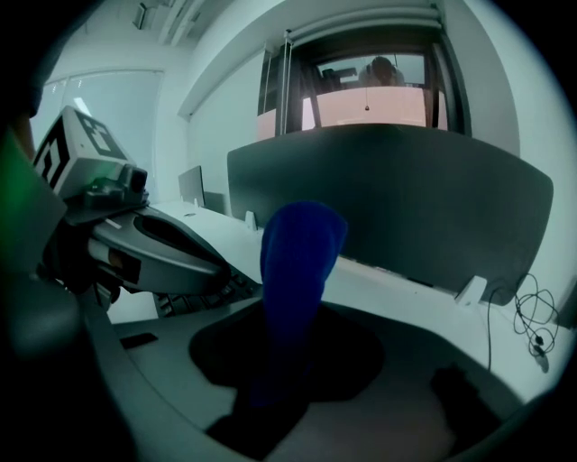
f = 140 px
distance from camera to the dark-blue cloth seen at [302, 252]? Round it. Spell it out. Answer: eight centimetres
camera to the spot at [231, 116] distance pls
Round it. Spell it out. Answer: sixty-four centimetres
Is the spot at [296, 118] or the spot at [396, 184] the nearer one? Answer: the spot at [396, 184]
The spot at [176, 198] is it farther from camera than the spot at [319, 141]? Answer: yes
